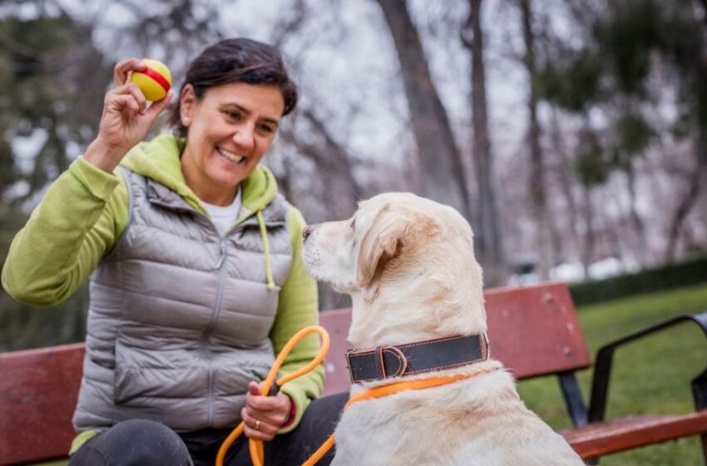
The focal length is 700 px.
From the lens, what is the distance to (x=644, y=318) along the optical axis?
48.9 ft

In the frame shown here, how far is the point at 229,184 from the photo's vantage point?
9.61 feet

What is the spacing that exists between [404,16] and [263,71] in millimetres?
8632

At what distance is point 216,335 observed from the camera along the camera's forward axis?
2.76m

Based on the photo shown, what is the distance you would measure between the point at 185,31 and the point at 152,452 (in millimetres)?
10835

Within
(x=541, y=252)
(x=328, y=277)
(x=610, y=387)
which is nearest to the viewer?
(x=328, y=277)

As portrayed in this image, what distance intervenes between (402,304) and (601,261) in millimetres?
65194

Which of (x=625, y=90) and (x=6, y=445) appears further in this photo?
(x=625, y=90)

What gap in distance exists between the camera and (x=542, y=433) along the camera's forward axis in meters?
2.10

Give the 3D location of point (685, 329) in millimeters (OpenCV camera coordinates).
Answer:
(5946, 1719, 12570)

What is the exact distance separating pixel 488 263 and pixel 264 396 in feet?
33.7

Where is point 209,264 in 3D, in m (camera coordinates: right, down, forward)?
(-0.56, 0.12, 2.71)

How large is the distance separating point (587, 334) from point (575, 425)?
10.9 m

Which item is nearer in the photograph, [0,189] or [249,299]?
[249,299]

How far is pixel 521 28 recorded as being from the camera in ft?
44.8

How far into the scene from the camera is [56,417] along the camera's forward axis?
124 inches

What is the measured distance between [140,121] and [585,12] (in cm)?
1246

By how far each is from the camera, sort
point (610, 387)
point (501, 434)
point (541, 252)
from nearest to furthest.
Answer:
1. point (501, 434)
2. point (610, 387)
3. point (541, 252)

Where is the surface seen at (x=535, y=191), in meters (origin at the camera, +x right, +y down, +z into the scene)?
(5.02, -1.14, 19.41)

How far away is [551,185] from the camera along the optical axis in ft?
114

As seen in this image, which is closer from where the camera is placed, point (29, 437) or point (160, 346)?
point (160, 346)

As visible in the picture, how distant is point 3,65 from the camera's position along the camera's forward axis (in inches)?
509

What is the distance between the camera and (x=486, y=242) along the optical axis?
12.8 meters
